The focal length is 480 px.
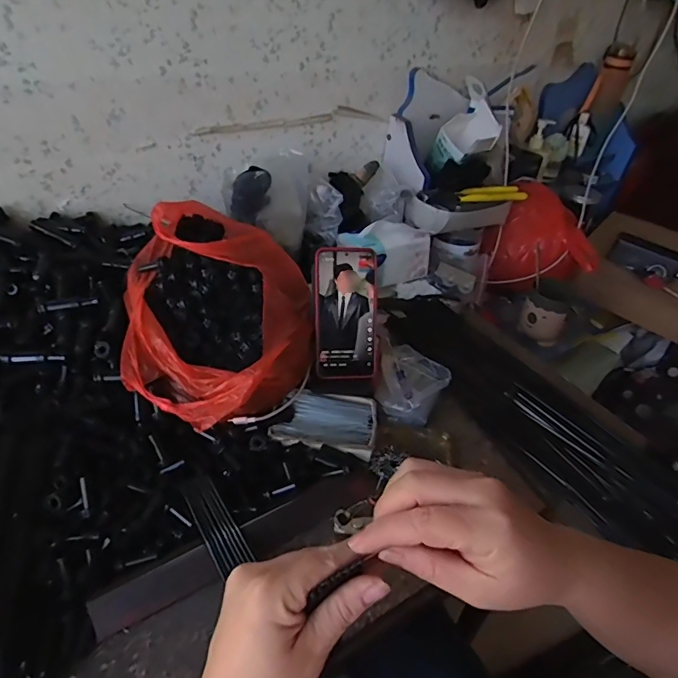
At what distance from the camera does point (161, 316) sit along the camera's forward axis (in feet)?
1.916

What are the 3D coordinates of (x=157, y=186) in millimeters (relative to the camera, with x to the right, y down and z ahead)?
(-296, -249, 776)

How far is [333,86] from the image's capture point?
2.753 feet

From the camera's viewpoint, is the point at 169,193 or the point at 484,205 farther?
the point at 484,205

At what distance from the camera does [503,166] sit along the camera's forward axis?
3.271 ft

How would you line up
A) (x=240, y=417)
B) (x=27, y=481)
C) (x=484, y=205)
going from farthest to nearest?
1. (x=484, y=205)
2. (x=240, y=417)
3. (x=27, y=481)

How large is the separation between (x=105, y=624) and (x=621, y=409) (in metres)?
1.304

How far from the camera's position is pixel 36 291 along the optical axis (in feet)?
1.929

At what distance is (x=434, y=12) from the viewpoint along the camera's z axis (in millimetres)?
862

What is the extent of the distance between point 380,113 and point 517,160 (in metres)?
0.317

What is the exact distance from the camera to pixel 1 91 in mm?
598

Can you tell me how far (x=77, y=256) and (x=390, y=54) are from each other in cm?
63.8

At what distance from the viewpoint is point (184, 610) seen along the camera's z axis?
0.443 meters

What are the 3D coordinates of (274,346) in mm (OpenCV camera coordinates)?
(-73, 8, 536)

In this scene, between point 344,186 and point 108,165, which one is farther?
point 344,186

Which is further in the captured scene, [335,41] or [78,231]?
[335,41]

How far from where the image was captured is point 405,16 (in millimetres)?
846

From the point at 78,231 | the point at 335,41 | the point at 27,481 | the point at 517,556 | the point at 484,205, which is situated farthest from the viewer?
the point at 484,205

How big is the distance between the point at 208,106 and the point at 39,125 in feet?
0.777

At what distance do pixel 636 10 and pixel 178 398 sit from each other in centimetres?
131.2

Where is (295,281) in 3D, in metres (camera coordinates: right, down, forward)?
(-0.057, -0.076, 0.627)

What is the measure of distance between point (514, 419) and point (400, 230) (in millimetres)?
363

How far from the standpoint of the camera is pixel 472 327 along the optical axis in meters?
0.805
